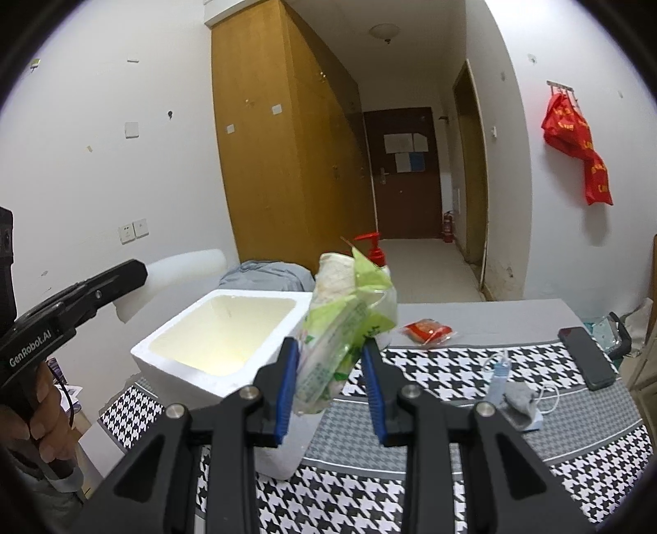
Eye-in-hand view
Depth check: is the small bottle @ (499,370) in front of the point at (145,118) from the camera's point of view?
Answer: Yes
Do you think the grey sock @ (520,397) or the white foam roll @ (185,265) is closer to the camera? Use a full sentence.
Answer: Of the grey sock @ (520,397) and the white foam roll @ (185,265), nearest the camera position is the white foam roll.
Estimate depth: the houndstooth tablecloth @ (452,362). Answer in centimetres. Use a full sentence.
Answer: From where the picture was taken, the houndstooth tablecloth @ (452,362) is about 36.3 centimetres away.
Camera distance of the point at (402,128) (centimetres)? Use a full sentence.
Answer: The z-distance from the camera to the point at (402,128) is 313.7 centimetres.
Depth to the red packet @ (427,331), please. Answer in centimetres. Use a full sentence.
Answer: Along the camera's viewing axis, the red packet @ (427,331) is 41.6 centimetres out.
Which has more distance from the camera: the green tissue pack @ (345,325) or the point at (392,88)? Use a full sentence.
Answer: Checking the point at (392,88) against the green tissue pack @ (345,325), the farther from the camera turns out to be the point at (392,88).
